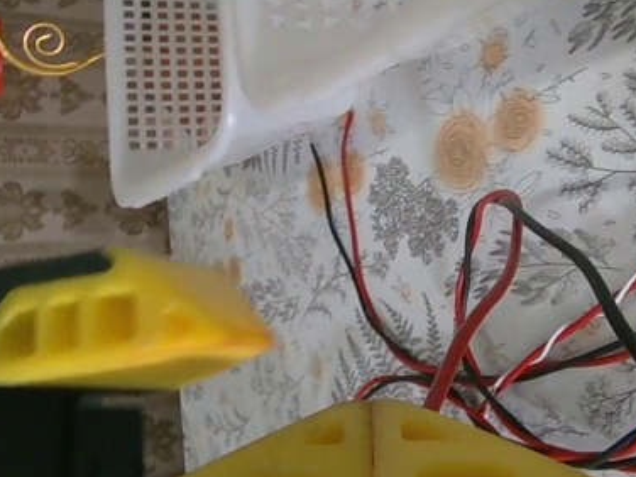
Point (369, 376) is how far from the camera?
about 42.3 cm

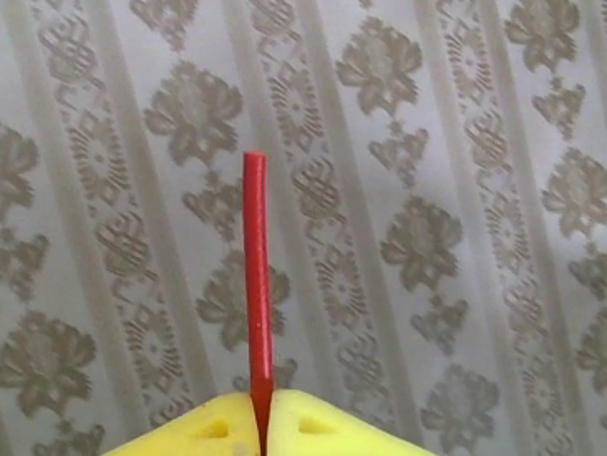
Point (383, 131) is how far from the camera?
about 47.8 cm

